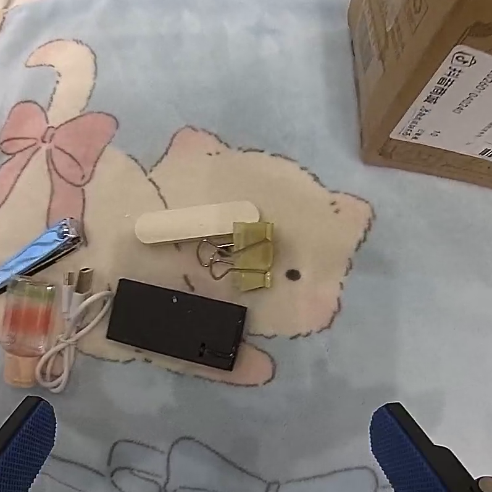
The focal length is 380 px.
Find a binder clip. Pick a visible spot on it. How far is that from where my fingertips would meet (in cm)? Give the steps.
Where the fingertips would meet: at (214, 398), depth: about 12.9 cm
Binder clip: at (249, 255), depth: about 18.6 cm
Ahead = object depth - fingertip depth = 18.6 - 12.9 = 5.7 cm
Right of the fingertips: about 1.7 cm
Down from the fingertips: about -5.5 cm
Straight-line distance = sqrt(ahead^2 + right^2 + down^2) = sqrt(5.7^2 + 1.7^2 + (-5.5)^2) = 8.1 cm
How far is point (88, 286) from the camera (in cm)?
20.2
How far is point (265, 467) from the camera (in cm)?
18.4
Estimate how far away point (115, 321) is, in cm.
19.3
